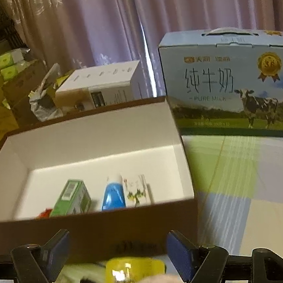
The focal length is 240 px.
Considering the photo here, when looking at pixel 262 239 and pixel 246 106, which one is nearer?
pixel 262 239

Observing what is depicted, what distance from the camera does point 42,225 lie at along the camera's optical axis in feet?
0.866

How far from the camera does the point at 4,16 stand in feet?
5.067

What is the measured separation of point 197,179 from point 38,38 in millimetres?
1686

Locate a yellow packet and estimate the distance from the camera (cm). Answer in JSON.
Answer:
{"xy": [129, 273], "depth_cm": 27.9}

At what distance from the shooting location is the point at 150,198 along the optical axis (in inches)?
15.95

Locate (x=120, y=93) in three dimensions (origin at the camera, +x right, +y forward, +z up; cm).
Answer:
(-4.2, 50.6, 10.0)

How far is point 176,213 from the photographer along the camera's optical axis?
0.260 m

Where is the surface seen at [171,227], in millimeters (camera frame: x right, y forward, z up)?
(37, 277, -101)

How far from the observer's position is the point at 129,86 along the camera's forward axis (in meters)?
0.493

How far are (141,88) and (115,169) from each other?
20.5 centimetres

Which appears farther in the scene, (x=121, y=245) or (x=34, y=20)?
(x=34, y=20)

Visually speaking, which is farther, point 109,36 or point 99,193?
point 109,36

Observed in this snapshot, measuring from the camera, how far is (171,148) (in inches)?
19.73

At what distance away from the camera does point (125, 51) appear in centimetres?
143.2

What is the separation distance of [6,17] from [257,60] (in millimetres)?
1907

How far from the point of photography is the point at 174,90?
470 millimetres

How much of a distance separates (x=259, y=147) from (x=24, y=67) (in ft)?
4.227
